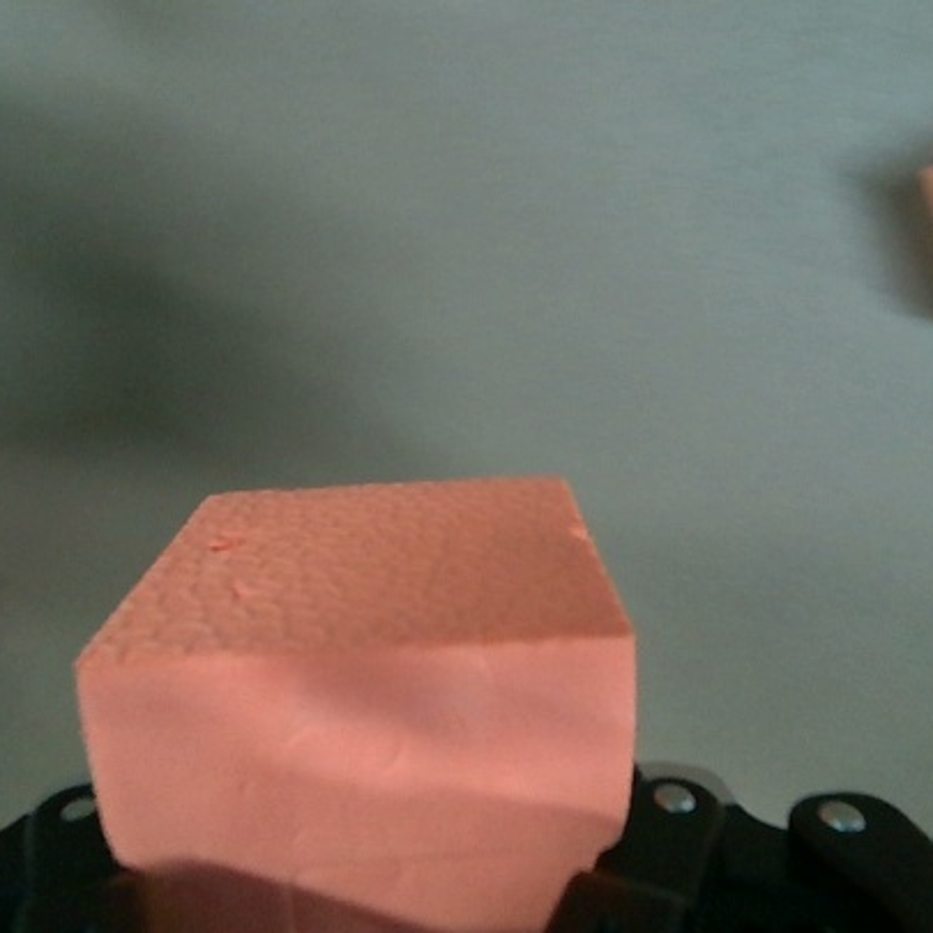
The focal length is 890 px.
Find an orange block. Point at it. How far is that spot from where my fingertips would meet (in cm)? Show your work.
Where the fingertips would meet: at (396, 708), depth ~ 16.4 cm
Orange block: at (360, 692), depth ~ 9.4 cm
Forward = object depth - fingertip depth = 9.4 - 16.4 = -7.0 cm
Right of the fingertips ~ 0.1 cm
Down from the fingertips ~ -2.7 cm
Straight-line distance = sqrt(forward**2 + right**2 + down**2) = sqrt((-7.0)**2 + 0.1**2 + (-2.7)**2) = 7.5 cm
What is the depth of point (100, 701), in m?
0.092
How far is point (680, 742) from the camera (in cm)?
36.3
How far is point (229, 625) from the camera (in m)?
0.099
